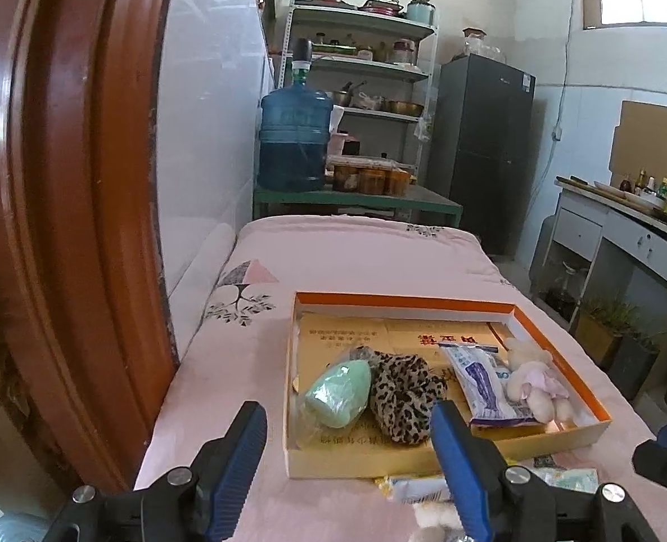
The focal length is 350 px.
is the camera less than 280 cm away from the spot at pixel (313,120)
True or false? true
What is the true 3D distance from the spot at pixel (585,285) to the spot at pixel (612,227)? 30.2 cm
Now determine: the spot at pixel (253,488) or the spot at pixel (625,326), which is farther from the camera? the spot at pixel (625,326)
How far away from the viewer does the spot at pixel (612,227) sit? 110.6 cm
